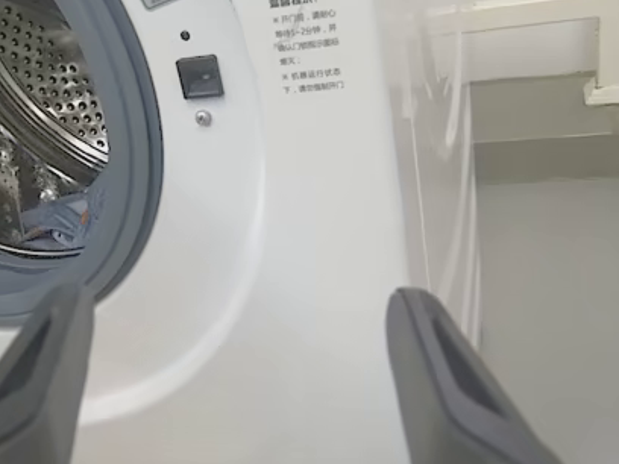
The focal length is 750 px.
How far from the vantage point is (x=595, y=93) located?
110.9 cm

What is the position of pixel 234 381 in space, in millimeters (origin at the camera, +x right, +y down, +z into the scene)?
(-47, 90, 450)

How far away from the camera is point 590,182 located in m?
1.105

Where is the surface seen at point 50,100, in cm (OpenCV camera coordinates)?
(-27.5, -13.8, 75.0)

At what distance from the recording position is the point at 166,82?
373 mm

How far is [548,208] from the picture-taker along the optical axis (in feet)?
3.530

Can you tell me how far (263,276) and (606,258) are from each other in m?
0.674

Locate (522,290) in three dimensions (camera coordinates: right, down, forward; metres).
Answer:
(0.251, 0.069, 0.931)

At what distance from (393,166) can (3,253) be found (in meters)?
0.349

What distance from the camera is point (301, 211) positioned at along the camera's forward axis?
37.6cm

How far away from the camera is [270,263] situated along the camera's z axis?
15.66 inches

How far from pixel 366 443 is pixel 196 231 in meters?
0.162

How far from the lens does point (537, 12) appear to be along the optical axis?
1068mm

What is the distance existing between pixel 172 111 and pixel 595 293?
0.672 metres

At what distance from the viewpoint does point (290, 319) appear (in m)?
0.415

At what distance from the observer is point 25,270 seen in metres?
0.530
